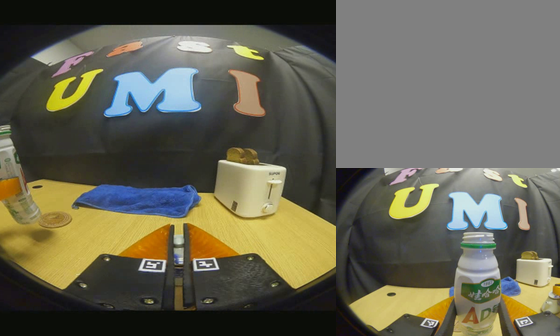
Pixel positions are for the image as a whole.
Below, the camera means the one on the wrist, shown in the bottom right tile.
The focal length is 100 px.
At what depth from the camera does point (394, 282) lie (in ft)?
1.82

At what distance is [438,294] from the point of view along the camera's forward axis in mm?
446

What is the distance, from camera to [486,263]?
3.31 inches

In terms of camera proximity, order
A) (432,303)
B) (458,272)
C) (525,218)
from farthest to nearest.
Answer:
(525,218) > (432,303) > (458,272)

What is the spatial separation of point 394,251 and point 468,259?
0.58m

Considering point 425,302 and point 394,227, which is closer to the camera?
point 425,302

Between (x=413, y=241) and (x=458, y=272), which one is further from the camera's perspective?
(x=413, y=241)

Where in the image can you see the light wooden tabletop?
[379, 307]

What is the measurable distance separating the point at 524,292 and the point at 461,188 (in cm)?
78.2

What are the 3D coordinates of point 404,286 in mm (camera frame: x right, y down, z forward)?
(-297, 245, 553)

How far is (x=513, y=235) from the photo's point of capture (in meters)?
0.49

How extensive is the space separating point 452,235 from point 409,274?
36.1 centimetres

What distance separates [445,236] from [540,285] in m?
0.57

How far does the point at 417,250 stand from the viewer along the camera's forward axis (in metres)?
0.52

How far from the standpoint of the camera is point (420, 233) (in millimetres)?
523

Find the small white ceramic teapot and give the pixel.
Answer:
[553, 303]

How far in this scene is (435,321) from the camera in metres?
0.07

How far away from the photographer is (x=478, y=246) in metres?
0.08

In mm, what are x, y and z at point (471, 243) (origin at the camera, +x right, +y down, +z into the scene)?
(21, -8, 88)
